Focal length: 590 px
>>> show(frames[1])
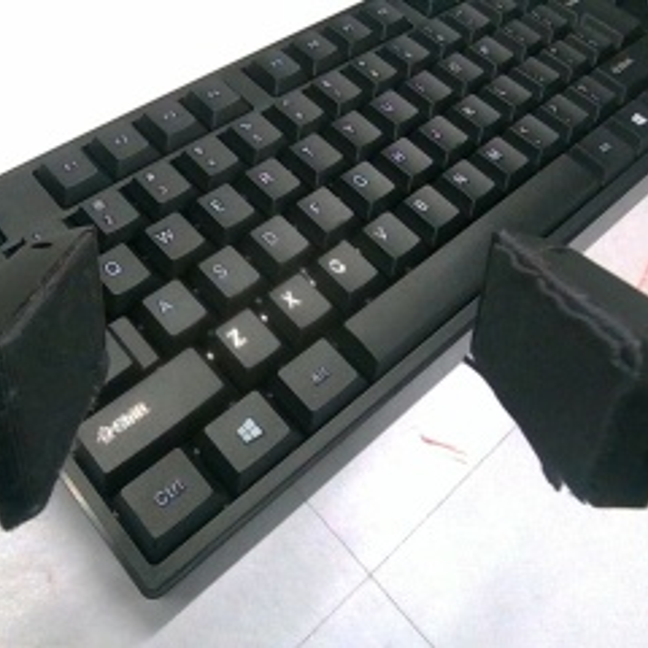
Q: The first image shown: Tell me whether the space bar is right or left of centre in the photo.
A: Right
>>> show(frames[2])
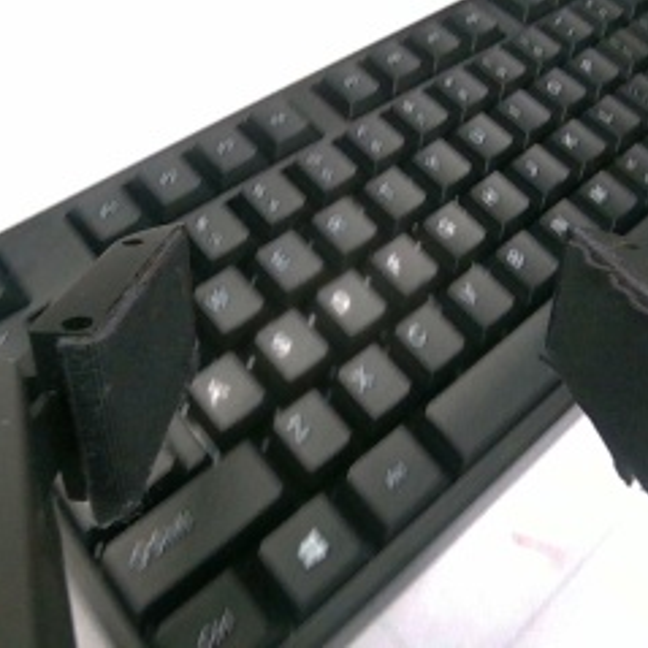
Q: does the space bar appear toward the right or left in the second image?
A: Right
